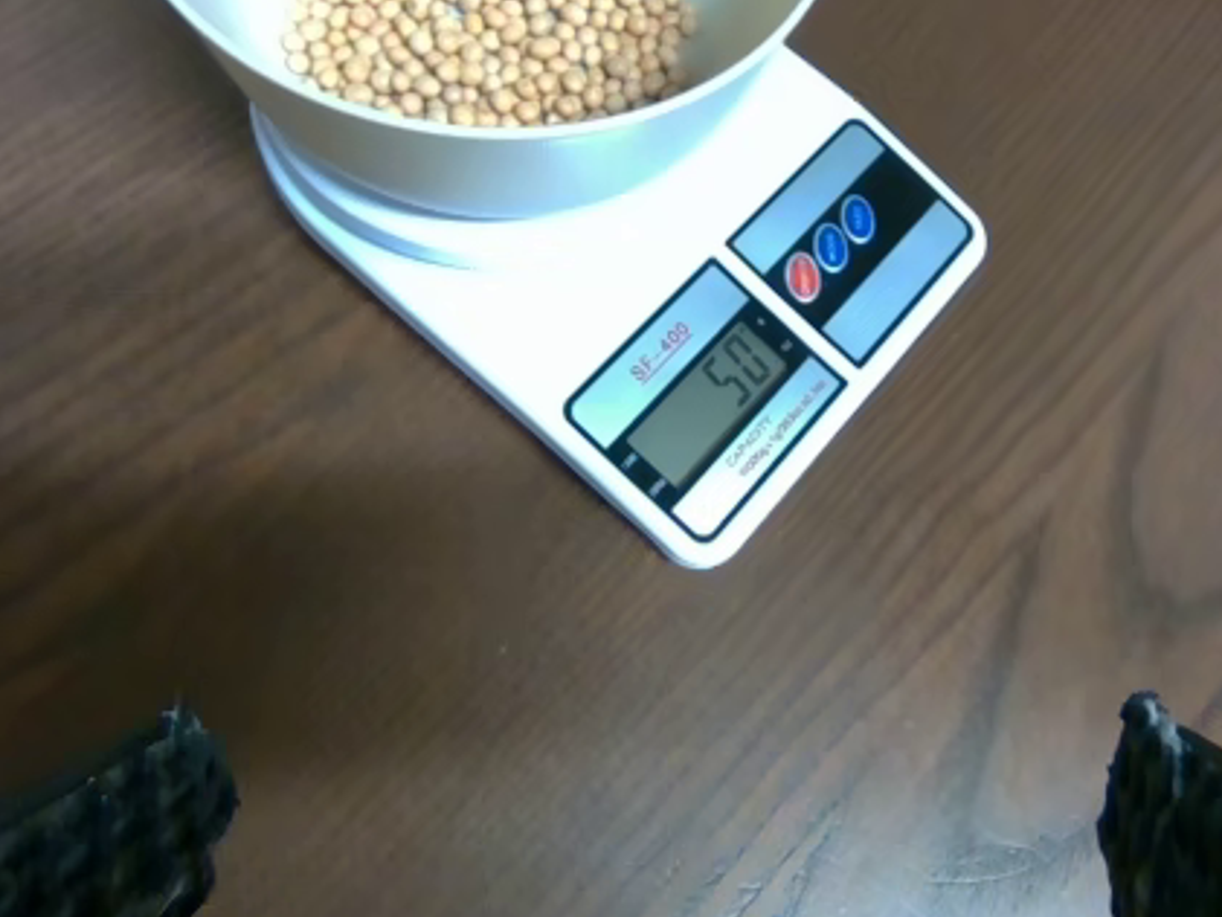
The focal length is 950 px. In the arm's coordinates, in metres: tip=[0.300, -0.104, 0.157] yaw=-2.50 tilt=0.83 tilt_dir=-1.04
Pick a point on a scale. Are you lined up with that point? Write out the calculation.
Scale: at (683, 320)
Spot straight below the gripper: (595, 791)
Error right in the picture ≈ 0.019 m
Error up in the picture ≈ 0.128 m
Picture right, in the arm's axes = (cos(yaw), sin(yaw)) = (cos(-2.50), sin(-2.50)) = (-0.801, -0.598)
Picture up, in the arm's axes = (-sin(yaw), cos(yaw)) = (0.598, -0.801)
Move = error right * picture right + error up * picture up = 0.019 * (-0.801, -0.598) + 0.128 * (0.598, -0.801) = (0.061, -0.114) m
Target = tip + move = (0.300, -0.104) + (0.061, -0.114) = (0.361, -0.218) m
Length of the move = sqrt(0.061^2 + (-0.114)^2) = 0.129 m
Lined up (within 0.02 m)? 0.129 >= 0.02, so no
